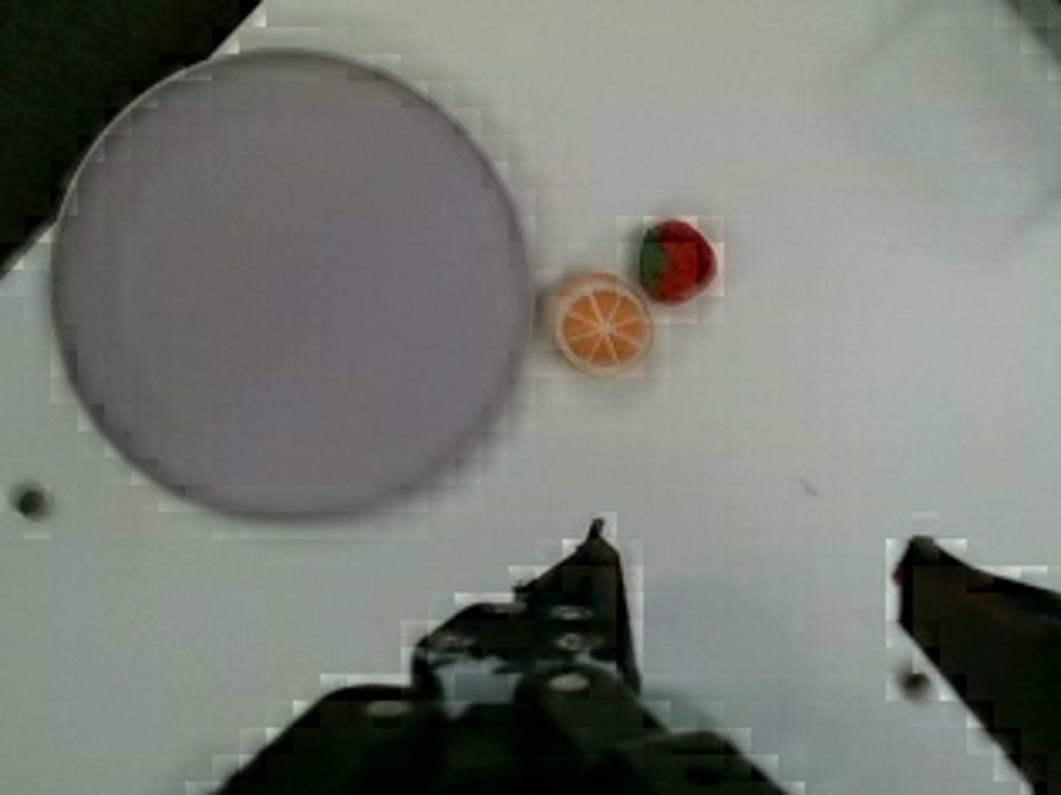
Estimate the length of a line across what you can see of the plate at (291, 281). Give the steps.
Real span ≈ 23.3 cm
Opposite edges: (293, 52), (293, 517)
Apparent span = 517 - 52 = 465 px
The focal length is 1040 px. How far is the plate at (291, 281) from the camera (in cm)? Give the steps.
Distance from the camera = focal length * real span / apparent span = 1040 * 23.3 / 465 = 52.1 cm
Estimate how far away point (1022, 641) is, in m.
0.140
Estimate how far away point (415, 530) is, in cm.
53.8
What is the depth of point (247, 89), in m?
0.518
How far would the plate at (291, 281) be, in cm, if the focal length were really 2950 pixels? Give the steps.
Distance from the camera = focal length * real span / apparent span = 2950 * 23.3 / 465 = 147.8 cm
